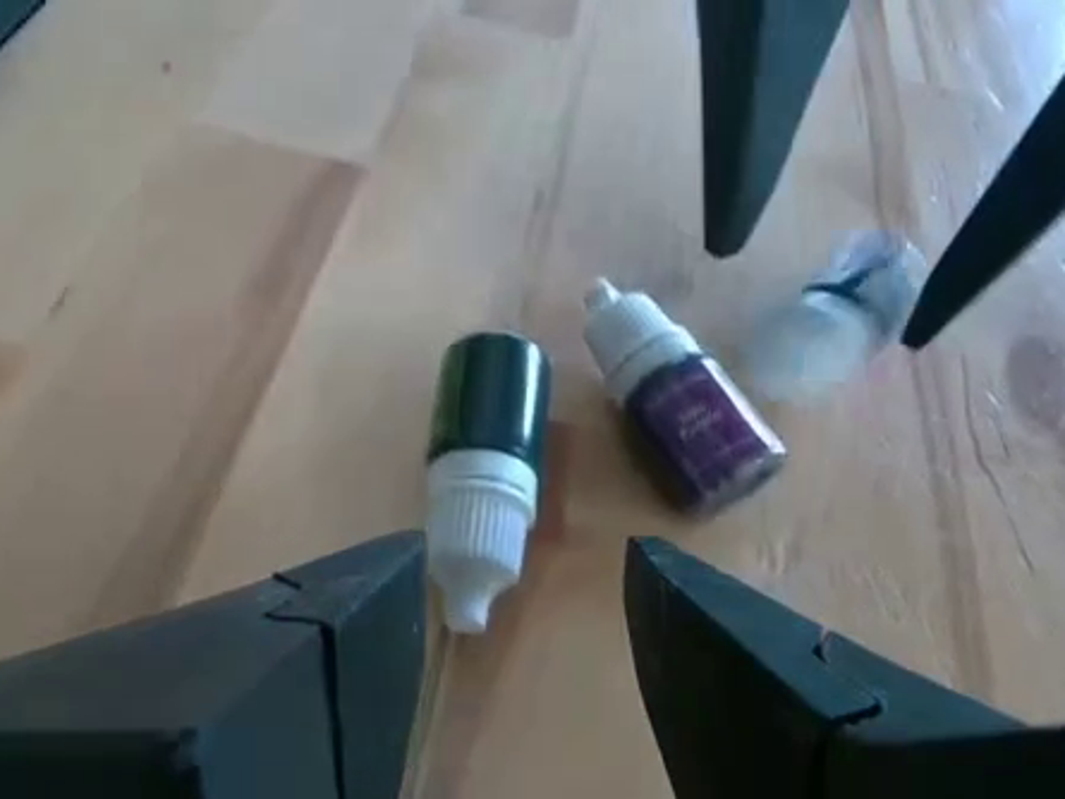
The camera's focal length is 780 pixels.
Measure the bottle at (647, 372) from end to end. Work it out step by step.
Actual size ~ 4.7 cm
Opposite edges: (587, 297), (744, 493)
Size in pixels = sqrt((744 - 587)**2 + (493 - 297)**2) = 251 px
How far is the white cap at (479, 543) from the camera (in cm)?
12.0
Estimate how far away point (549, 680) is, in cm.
12.1
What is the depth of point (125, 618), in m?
0.119
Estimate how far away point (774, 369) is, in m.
0.160
